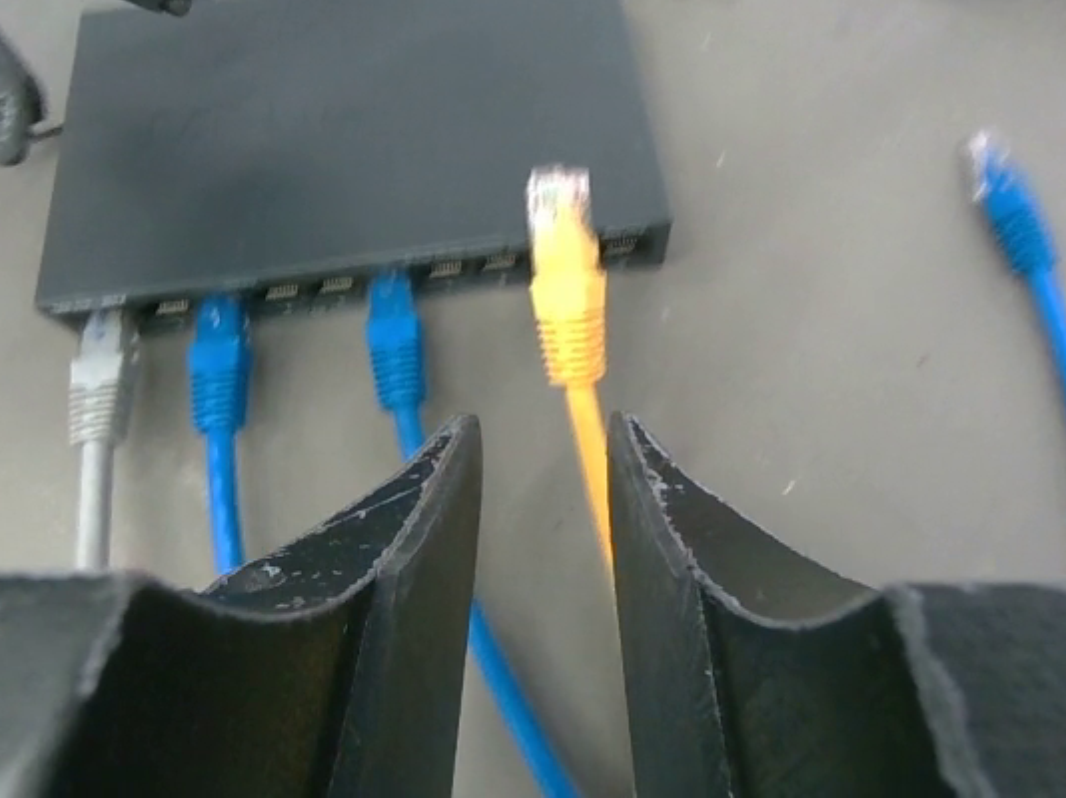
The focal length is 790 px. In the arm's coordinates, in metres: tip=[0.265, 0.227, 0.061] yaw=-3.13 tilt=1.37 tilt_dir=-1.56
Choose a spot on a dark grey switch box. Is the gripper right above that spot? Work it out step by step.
Dark grey switch box: pixel (274, 148)
Where the gripper would land: (550, 501)
Gap right in the image ≈ -0.073 m
Gap up in the image ≈ 0.087 m
Image right, in the arm's axes = (cos(yaw), sin(yaw)) = (cos(-3.13), sin(-3.13)) = (-1.000, -0.012)
Image up, in the arm's axes = (-sin(yaw), cos(yaw)) = (0.012, -1.000)
Move = gap right × image right + gap up × image up = -0.073 × (-1.000, -0.012) + 0.087 × (0.012, -1.000) = (0.074, -0.086) m
Target = tip + move = (0.265, 0.227) + (0.074, -0.086) = (0.339, 0.141) m
Length of the move = √(0.074² + (-0.086)²) = 0.113 m
Lined up (within 0.02 m)? 0.113 ≥ 0.02, so no
